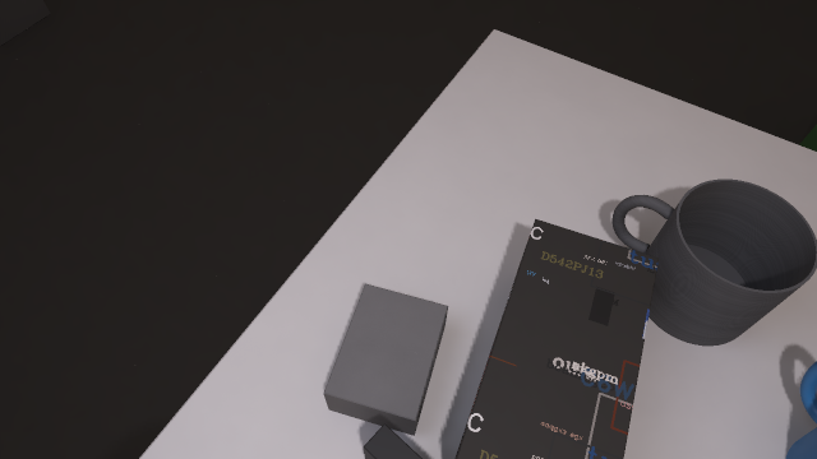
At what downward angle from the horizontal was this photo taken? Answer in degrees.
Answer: 56 deg
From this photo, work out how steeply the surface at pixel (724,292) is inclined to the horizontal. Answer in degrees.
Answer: 90 deg
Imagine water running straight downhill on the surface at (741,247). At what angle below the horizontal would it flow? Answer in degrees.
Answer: 90 deg
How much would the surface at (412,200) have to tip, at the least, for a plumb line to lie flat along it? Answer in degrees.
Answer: 90 deg
